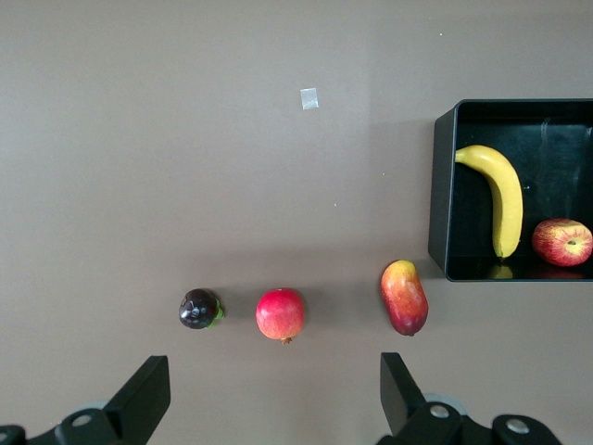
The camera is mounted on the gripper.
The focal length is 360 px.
I'm about to grab the red fruit near [281, 311]. How wide is it?
A: 7.2 centimeters
B: 4.2 centimeters
C: 12.5 centimeters
A
Tell me how far into the scene the box near [544, 134] sits, measured from the camera.
A: 55.2 centimeters
B: 329.6 centimeters
C: 181.7 centimeters
D: 100.2 centimeters
A
